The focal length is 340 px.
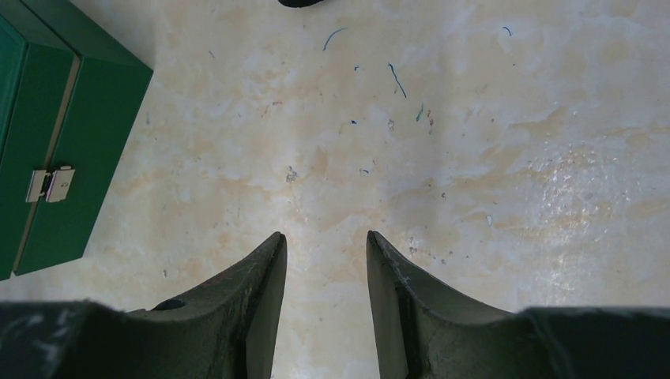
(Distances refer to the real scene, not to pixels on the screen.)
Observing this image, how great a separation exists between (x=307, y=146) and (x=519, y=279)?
16.2 cm

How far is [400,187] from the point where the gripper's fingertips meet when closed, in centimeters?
9.2

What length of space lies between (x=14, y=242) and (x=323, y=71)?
0.999 feet

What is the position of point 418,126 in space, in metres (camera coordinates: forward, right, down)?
(0.216, 0.052, -0.041)

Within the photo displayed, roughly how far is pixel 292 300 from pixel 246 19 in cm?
21.8

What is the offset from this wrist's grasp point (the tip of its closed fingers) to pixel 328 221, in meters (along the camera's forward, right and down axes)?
(0.100, -0.001, 0.001)

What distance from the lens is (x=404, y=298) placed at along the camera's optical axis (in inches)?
3.10

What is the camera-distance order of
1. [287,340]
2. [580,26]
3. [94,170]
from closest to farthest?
[580,26], [287,340], [94,170]

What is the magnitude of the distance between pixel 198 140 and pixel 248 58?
8.1 centimetres

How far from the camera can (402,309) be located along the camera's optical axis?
75 mm

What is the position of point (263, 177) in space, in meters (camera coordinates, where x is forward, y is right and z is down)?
(0.266, -0.056, -0.011)

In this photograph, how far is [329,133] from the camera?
9.45 inches

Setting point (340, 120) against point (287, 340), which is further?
point (287, 340)

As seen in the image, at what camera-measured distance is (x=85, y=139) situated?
285 mm

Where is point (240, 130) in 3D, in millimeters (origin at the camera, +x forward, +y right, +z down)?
(269, -75, -48)

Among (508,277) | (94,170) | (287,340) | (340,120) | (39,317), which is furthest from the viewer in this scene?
(94,170)

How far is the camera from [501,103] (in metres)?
0.20

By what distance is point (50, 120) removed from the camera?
0.834 feet

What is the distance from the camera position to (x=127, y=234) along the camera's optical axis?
13.30 inches

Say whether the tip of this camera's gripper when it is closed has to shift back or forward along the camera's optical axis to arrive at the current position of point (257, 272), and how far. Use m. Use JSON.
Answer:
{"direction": "back", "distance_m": 0.053}

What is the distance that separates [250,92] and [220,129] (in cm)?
4.1

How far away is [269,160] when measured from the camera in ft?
0.86

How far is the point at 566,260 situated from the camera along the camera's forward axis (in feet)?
0.63

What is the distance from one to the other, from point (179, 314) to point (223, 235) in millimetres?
237

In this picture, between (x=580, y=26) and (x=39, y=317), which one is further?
(x=580, y=26)

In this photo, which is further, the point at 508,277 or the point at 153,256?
the point at 153,256

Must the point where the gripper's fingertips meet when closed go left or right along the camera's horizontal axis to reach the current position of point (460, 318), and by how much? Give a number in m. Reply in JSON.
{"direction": "right", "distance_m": 0.027}
